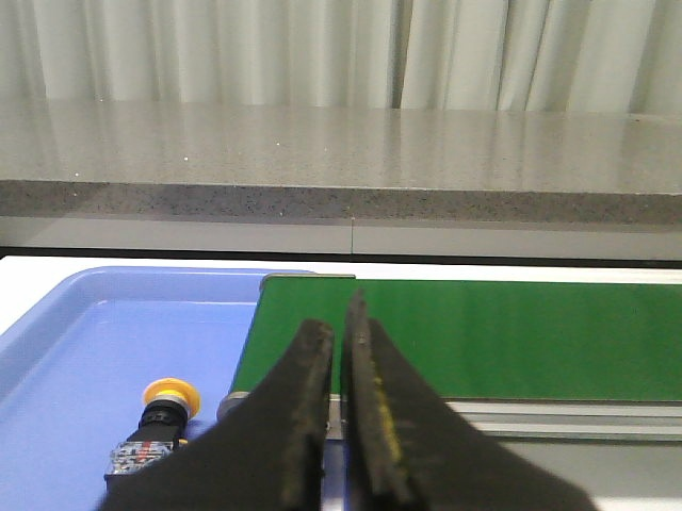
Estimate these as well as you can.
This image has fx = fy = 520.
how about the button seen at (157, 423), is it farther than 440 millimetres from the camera No
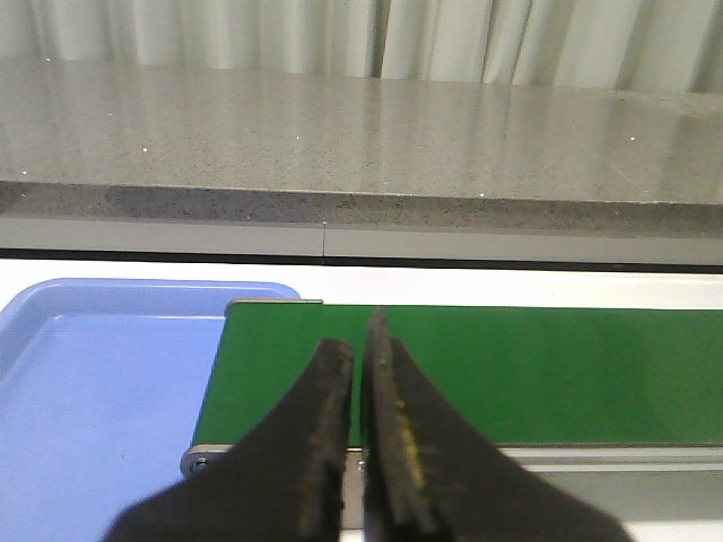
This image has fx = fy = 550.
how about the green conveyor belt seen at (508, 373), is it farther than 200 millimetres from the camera Yes
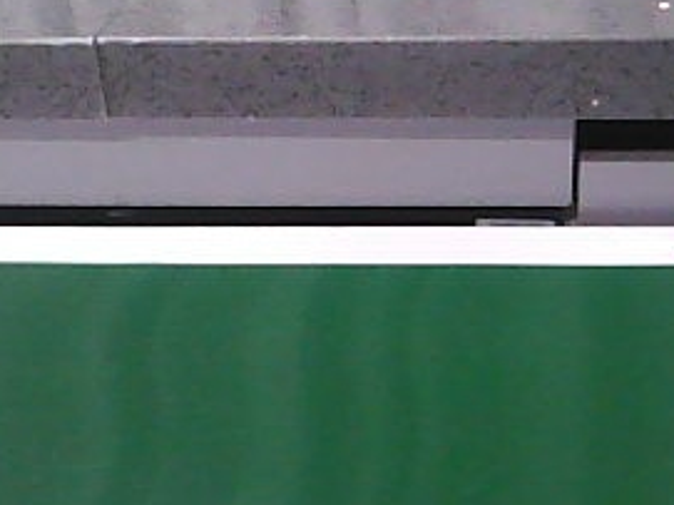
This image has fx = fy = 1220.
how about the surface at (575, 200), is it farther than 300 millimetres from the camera Yes
